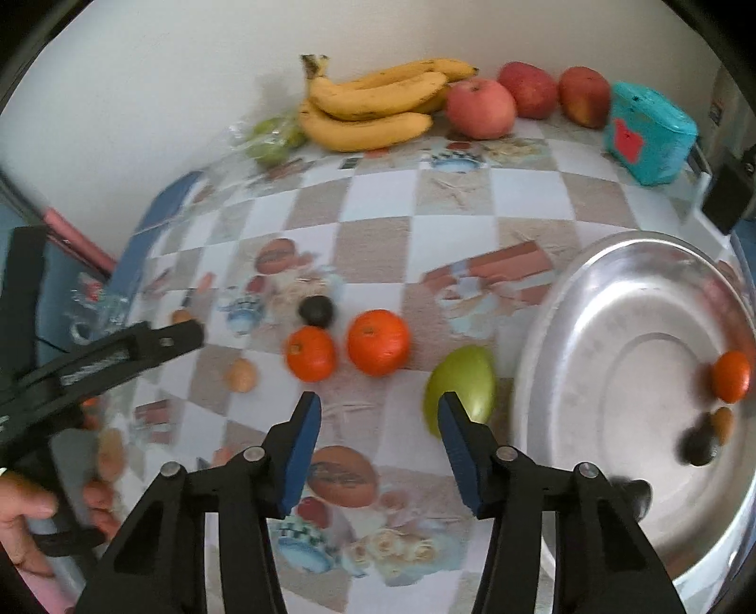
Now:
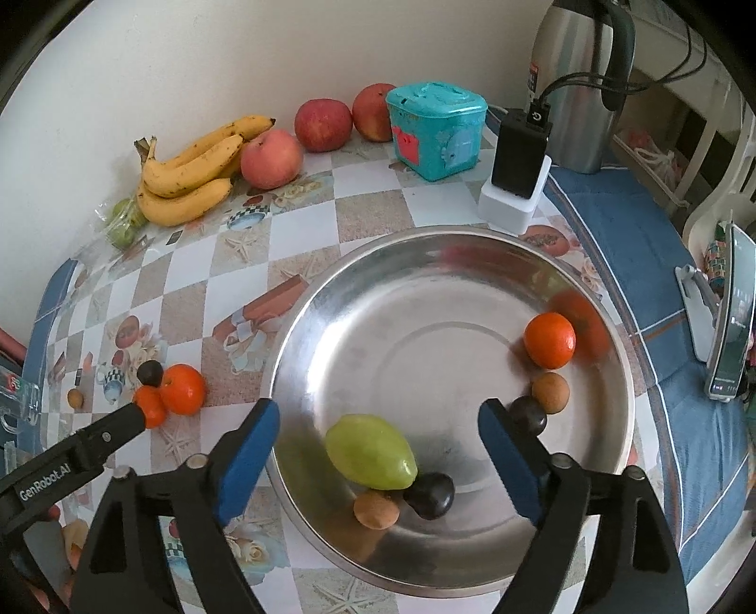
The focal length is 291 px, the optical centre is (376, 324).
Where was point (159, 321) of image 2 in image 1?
[331, 251]
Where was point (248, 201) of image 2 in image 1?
[451, 145]
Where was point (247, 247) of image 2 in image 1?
[463, 193]
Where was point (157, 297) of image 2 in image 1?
[327, 223]
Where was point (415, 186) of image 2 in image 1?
[629, 184]
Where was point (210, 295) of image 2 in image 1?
[415, 236]
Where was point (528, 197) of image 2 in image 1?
[725, 234]
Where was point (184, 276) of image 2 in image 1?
[370, 207]
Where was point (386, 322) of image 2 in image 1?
[623, 319]
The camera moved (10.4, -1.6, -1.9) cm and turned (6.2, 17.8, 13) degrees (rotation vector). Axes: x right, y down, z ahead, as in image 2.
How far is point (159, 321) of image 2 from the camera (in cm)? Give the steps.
Same point in image 1: (331, 251)
Lens distortion: too large to triangulate
Depth by eye ≈ 23.8 cm
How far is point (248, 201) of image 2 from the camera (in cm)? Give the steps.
Same point in image 1: (451, 145)
Lens distortion: too large to triangulate
Depth by eye ≈ 29.3 cm
